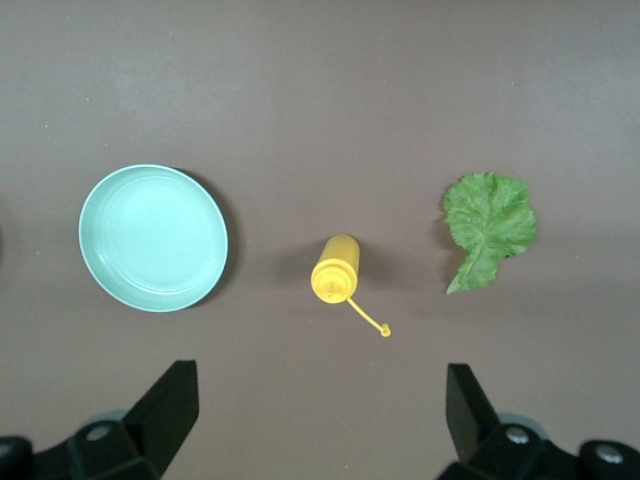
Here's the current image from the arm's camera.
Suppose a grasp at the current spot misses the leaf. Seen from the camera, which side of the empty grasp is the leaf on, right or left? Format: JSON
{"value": "right"}
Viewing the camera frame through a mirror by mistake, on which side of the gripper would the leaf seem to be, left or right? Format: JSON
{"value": "left"}
